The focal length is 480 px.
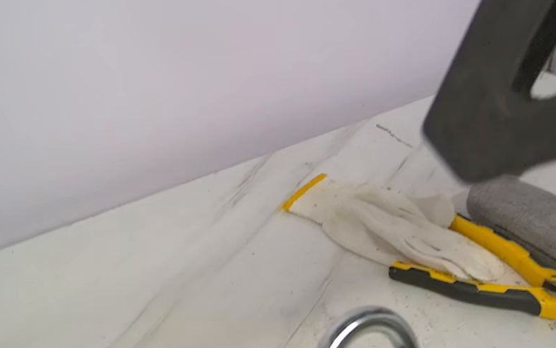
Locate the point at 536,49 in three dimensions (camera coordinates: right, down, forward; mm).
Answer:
(45, -19, 88)

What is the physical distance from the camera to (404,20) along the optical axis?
0.65m

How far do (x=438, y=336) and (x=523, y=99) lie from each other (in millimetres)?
301

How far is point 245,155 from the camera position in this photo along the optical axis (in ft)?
2.02

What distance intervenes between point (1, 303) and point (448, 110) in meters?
0.46

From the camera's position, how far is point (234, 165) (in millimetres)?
582

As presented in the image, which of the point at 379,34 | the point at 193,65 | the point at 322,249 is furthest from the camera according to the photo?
the point at 379,34

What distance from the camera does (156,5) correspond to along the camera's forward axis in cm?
50.3

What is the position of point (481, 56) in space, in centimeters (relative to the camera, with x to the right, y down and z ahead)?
(3.6, -1.9, 9.0)

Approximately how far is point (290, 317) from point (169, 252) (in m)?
0.15

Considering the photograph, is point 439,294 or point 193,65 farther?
point 193,65

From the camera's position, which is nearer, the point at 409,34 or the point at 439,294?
the point at 439,294

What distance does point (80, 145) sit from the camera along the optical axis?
519 mm

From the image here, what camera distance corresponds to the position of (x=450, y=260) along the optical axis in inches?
14.87

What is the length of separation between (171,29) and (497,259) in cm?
37.6

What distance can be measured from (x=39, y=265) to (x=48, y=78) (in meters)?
0.17

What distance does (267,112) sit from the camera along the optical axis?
1.983 feet

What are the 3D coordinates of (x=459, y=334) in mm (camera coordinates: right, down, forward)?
(134, 112, 349)

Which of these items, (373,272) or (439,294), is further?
(373,272)

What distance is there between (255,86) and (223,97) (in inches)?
1.62

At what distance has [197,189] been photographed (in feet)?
1.81

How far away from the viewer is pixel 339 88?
639 mm

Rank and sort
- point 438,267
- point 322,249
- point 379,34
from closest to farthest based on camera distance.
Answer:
1. point 438,267
2. point 322,249
3. point 379,34
